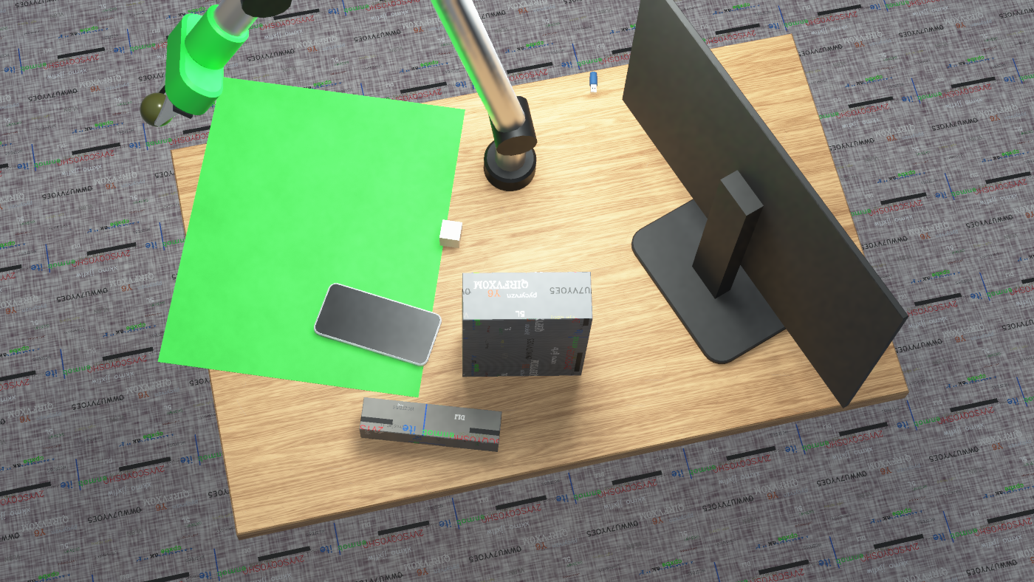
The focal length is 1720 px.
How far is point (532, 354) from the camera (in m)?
2.172
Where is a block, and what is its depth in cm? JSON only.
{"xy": [450, 233], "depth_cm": 229.2}
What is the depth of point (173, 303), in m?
2.271
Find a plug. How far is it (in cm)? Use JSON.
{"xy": [593, 82], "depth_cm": 240.1}
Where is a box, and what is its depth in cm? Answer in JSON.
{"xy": [525, 323], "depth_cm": 206.8}
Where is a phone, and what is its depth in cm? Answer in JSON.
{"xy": [377, 324], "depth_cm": 226.0}
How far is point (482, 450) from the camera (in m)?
2.208
